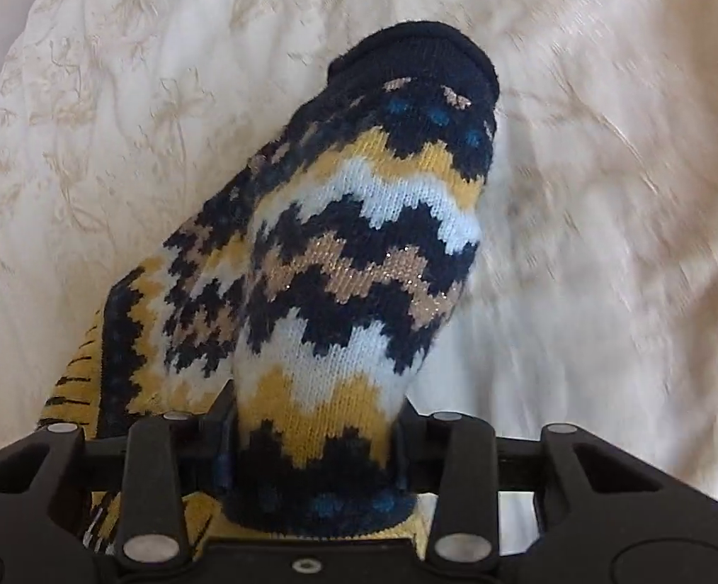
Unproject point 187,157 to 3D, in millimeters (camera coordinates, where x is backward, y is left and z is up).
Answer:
(-323, 110, 87)

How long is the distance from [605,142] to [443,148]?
0.329 feet

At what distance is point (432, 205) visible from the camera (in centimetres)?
11.4

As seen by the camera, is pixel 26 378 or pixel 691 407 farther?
pixel 26 378

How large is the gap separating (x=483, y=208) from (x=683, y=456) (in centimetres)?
11.4

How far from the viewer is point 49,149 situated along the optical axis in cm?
44.8

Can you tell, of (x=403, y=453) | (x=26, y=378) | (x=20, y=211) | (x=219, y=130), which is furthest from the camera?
(x=20, y=211)

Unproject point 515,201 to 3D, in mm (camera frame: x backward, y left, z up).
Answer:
(-188, -58, 33)

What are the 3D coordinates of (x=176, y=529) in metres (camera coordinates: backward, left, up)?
(-0.060, 0.023, -0.031)

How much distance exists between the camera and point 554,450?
0.086 meters

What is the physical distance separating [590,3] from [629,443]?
18.0cm

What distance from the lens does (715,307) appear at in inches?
5.62

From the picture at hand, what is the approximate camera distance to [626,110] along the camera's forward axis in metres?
0.178

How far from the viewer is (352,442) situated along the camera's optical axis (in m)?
0.106

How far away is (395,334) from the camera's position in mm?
110

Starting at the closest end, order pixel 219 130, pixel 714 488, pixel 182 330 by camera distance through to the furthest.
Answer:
pixel 714 488 < pixel 182 330 < pixel 219 130

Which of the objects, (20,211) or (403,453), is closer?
(403,453)

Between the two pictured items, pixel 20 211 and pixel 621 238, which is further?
pixel 20 211

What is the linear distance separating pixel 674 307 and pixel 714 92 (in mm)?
84

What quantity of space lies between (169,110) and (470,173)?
11.61 inches

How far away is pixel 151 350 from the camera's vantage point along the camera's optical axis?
212 millimetres

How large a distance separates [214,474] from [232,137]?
24.8 cm

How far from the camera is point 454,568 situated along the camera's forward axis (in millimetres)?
55
